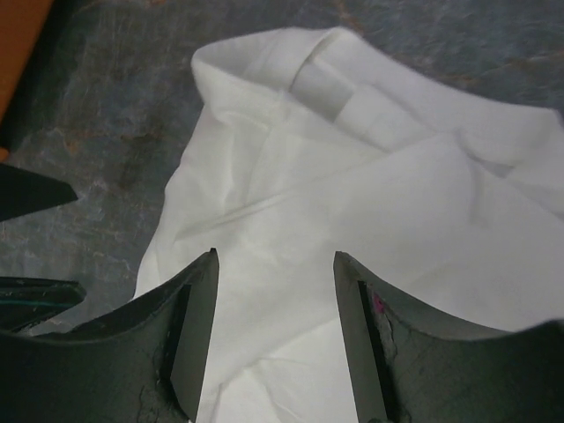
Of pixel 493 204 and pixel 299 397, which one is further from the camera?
pixel 299 397

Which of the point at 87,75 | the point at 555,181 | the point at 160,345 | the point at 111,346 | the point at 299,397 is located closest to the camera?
the point at 111,346

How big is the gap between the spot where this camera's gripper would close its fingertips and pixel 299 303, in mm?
77

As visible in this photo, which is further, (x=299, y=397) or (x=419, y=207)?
(x=299, y=397)

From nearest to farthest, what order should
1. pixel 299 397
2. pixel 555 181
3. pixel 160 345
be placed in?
pixel 160 345 → pixel 555 181 → pixel 299 397

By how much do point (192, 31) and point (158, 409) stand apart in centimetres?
27.7

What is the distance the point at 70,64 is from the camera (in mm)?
337

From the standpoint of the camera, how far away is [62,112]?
13.40 inches

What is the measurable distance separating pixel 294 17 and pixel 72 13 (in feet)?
0.806

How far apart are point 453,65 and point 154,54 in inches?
9.17

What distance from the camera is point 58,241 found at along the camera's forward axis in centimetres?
33.8

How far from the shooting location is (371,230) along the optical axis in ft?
0.653

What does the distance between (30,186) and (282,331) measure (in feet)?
0.611

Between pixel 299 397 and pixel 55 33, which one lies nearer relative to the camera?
pixel 299 397

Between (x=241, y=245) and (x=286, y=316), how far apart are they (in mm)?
55

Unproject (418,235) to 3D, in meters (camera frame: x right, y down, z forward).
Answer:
(0.076, 0.013, 0.189)

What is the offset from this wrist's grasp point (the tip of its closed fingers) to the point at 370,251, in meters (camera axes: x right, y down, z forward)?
(0.054, 0.002, 0.050)

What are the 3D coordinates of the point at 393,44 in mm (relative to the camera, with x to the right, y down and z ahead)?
(69, -103, 209)

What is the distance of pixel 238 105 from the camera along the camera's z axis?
201 millimetres

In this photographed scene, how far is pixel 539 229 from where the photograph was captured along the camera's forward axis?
16.4 centimetres

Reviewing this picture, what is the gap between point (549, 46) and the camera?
17.7cm

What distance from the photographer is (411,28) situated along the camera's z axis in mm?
205

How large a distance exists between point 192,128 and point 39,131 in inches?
7.92

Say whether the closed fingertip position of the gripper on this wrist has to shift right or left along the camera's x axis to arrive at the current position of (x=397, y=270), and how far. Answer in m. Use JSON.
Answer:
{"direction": "right", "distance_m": 0.068}

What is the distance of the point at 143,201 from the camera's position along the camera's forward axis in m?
0.292

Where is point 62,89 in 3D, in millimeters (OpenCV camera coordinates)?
(-219, -123, 341)

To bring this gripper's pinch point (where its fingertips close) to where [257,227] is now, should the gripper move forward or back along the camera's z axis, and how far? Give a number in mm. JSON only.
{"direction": "forward", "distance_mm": 76}
